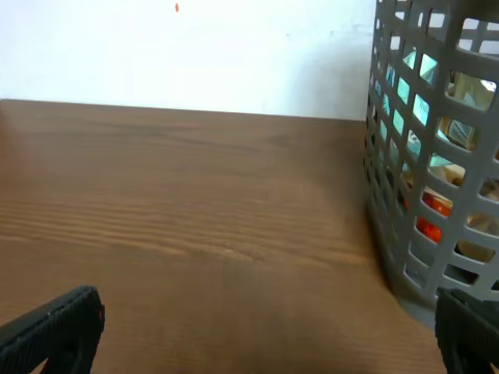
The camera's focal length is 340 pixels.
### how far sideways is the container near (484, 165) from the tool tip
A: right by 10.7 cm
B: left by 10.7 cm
A

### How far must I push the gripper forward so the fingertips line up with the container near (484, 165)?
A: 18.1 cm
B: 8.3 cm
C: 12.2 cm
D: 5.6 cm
B

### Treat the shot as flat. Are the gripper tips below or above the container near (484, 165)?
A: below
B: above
A

